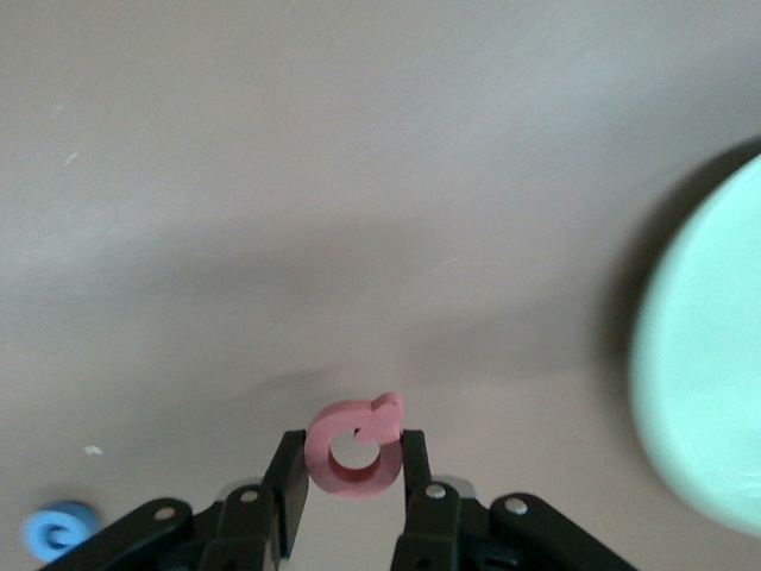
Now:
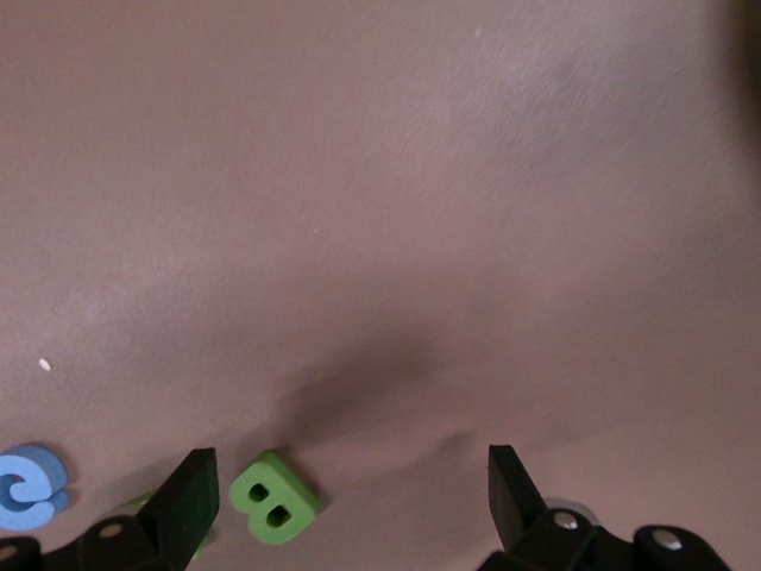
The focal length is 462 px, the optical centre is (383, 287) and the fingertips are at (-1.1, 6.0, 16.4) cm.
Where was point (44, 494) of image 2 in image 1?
[80, 539]
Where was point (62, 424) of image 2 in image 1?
[96, 486]
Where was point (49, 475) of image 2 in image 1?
[87, 525]
